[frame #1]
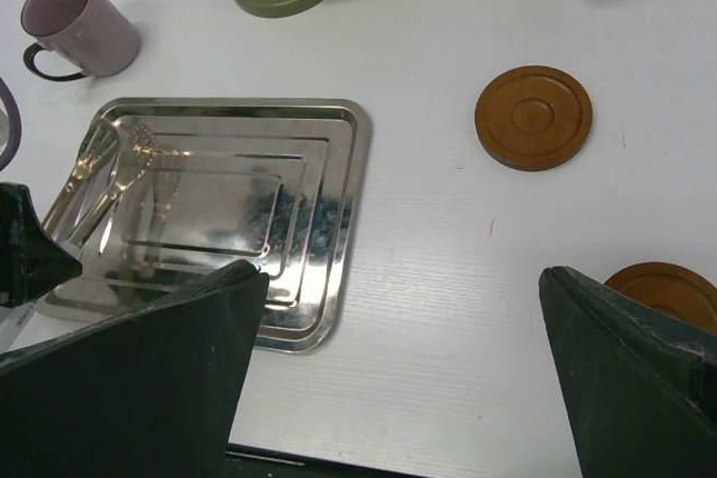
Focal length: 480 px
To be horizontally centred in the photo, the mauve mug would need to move right.
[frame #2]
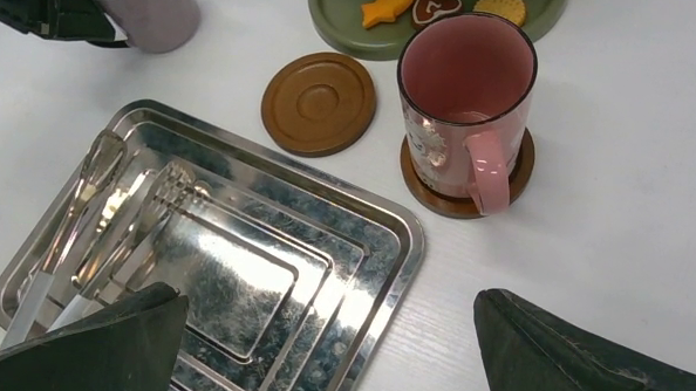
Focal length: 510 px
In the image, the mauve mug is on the right.
